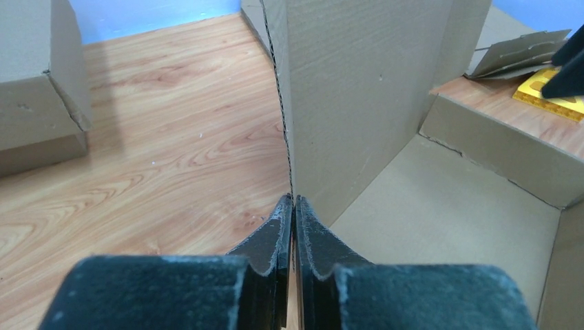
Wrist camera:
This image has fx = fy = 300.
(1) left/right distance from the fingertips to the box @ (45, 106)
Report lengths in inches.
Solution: 8.0 in left, more or less.
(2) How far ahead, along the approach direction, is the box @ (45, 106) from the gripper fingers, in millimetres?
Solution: About 107 mm, forward only.
